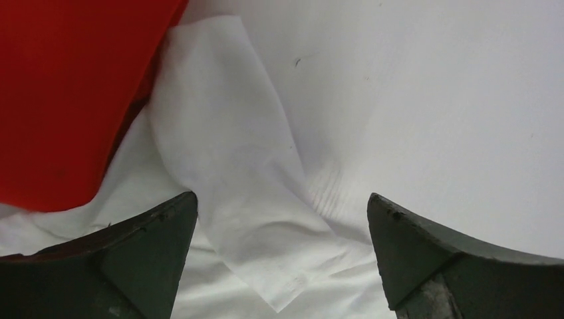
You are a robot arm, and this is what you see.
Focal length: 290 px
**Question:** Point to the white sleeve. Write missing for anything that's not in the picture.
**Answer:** (x=233, y=153)

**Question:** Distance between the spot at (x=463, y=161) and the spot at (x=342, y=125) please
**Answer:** Roughly 10.0cm

